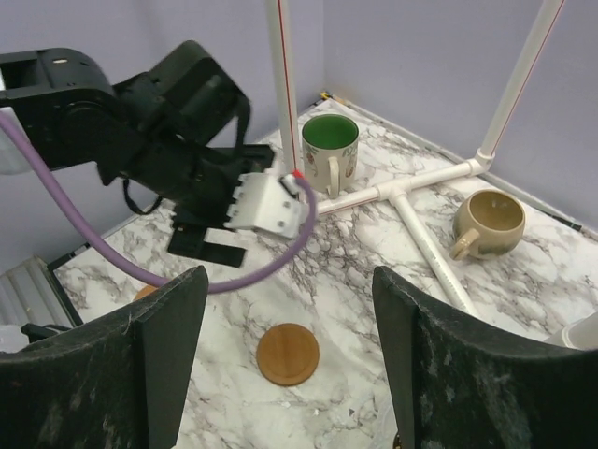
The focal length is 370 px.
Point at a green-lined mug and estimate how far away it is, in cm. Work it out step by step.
Pixel: (331, 135)
Endpoints: (330, 114), (330, 196)
Size in the image = 196 - 114 = 82 px
Actual size ~ 15.7 cm
Depth = focal length * actual size / size in the image = 370 * 15.7 / 82 = 70.8 cm
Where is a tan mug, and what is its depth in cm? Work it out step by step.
Pixel: (501, 217)
Endpoints: (487, 190), (487, 258)
Size in the image = 258 - 190 = 68 px
Actual size ~ 10.9 cm
Depth = focal length * actual size / size in the image = 370 * 10.9 / 68 = 59.3 cm
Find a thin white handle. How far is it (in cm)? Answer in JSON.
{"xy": [333, 163], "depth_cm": 63.3}
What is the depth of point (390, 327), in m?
0.119
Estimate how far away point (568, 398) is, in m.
0.047
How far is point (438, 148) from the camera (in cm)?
78.4
